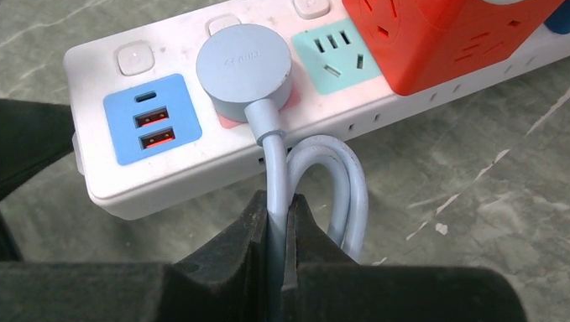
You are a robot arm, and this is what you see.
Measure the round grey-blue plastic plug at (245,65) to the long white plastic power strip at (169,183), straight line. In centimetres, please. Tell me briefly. Straight line: 5.3 cm.
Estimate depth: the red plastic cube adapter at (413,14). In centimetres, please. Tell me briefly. I'd say 11.8 cm.
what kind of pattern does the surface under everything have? it's a grey marble-like pattern with pale veins running through it.
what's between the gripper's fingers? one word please cable
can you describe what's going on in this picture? a white power strip with colourful socket panels lies on a grey marbled surface. a round grey-blue plug sits on one of its sockets, with its thick cord looping down toward the dark gripper. a red cube-shaped adapter is also on the strip, further to the right.
